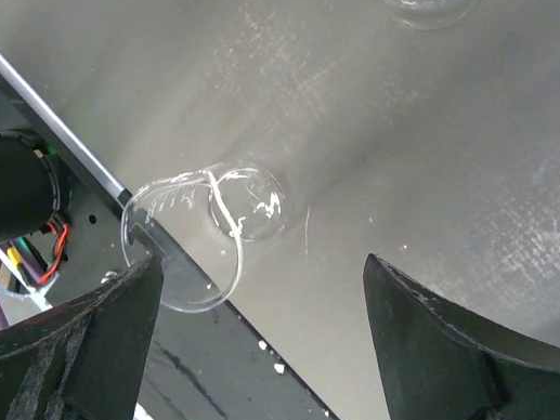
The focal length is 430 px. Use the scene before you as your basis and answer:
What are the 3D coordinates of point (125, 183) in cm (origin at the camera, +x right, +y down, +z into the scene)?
(-9.5, -1.6, 25.9)

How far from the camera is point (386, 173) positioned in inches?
8.11

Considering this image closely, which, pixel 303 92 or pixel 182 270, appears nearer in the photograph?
pixel 303 92

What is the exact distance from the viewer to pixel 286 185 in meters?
0.225

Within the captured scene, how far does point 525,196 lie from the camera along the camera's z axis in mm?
189

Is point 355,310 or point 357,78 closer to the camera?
point 357,78

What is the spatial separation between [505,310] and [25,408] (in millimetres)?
205

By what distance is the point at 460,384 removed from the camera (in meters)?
0.076

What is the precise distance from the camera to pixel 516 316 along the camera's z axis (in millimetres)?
204

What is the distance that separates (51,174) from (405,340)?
232 millimetres

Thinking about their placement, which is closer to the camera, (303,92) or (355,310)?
(303,92)

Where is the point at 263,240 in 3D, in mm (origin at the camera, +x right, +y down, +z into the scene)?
(-9, 17, 238)

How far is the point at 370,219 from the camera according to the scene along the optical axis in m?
0.215

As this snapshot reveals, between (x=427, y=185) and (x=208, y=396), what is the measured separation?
195mm

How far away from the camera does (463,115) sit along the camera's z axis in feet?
0.617

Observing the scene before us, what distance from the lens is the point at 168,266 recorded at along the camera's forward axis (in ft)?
0.844

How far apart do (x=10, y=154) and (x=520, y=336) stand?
0.851 feet

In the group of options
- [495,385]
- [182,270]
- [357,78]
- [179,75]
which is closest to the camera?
[495,385]

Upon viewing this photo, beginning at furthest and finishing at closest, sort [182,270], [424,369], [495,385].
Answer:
[182,270] > [424,369] > [495,385]

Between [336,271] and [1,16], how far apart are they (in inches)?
10.03

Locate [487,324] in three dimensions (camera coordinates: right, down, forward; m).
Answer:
(0.044, 0.024, 0.089)

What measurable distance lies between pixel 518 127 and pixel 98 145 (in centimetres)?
22.7

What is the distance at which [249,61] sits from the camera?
8.37 inches
